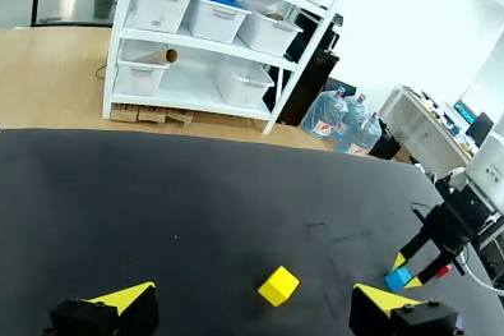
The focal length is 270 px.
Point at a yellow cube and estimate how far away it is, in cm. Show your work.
Position in the image: (278, 284)
Endpoints: (266, 301), (291, 273)
Size in the image = sqrt((291 - 266)^2 + (301 - 273)^2) = 38 px
Actual size: about 4.4 cm
Depth = focal length * actual size / size in the image = 270 * 4.4 / 38 = 31.3 cm
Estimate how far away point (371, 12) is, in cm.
172.4
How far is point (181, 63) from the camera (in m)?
1.785
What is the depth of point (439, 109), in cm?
218.5
